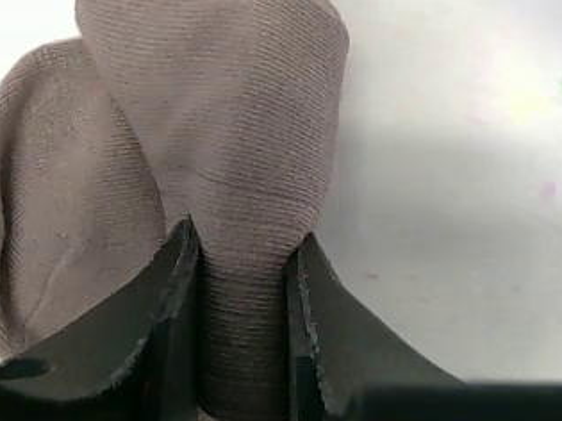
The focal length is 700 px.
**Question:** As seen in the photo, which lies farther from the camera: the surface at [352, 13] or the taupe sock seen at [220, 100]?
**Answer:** The surface at [352, 13].

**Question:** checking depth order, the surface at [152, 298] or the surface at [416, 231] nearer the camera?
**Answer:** The surface at [152, 298].

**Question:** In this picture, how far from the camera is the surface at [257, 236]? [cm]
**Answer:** 12.6 cm.

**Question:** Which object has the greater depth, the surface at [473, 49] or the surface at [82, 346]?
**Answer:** The surface at [473, 49].

